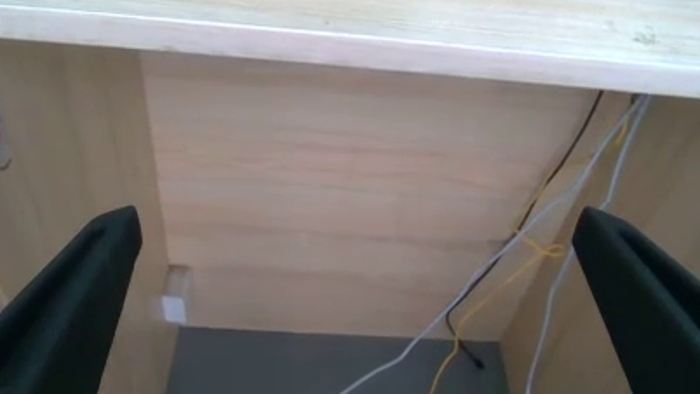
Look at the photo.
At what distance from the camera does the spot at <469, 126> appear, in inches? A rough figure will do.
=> 37
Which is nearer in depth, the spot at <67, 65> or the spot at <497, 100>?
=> spot at <67, 65>
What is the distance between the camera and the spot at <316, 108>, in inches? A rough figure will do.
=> 35
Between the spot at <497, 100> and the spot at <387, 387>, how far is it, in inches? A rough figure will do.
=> 25
